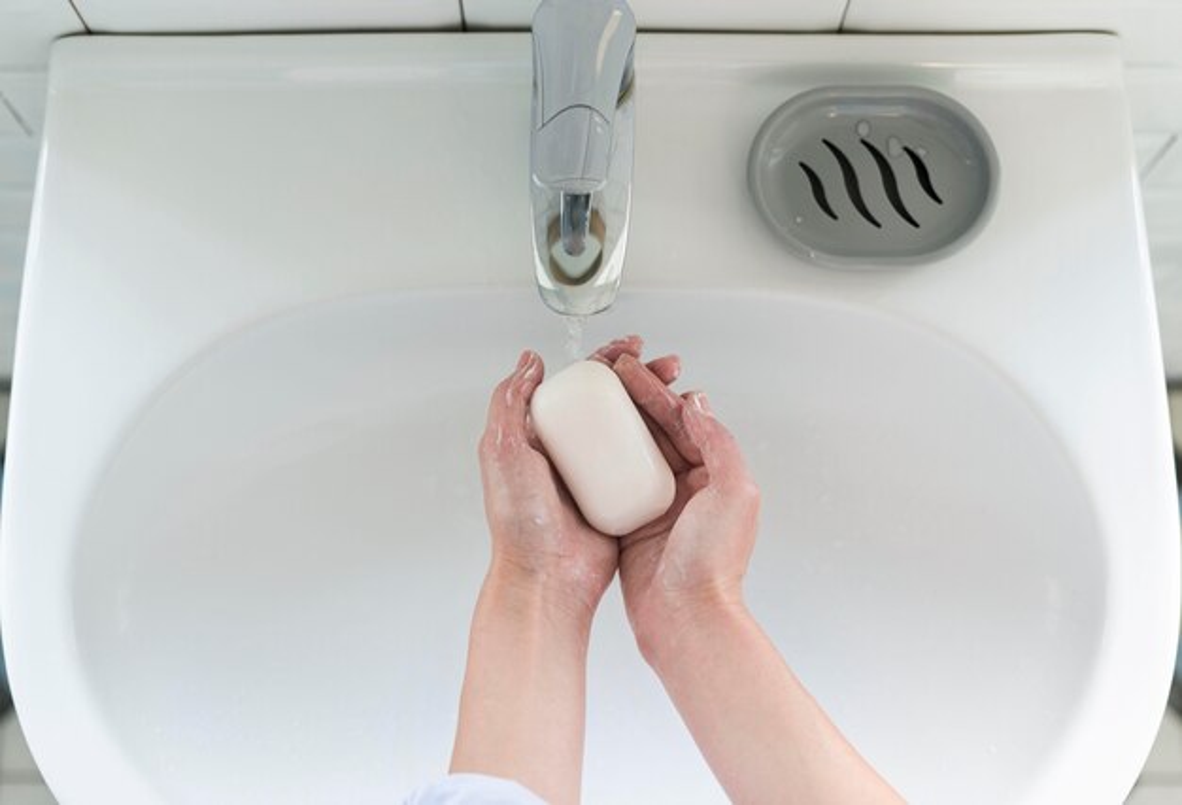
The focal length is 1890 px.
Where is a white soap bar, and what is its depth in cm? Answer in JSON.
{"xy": [603, 448], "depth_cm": 97.1}
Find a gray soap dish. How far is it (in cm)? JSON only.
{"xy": [873, 174], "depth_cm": 101.4}
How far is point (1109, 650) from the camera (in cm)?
94.4
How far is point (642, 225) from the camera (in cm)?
100.4
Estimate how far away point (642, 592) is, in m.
1.014
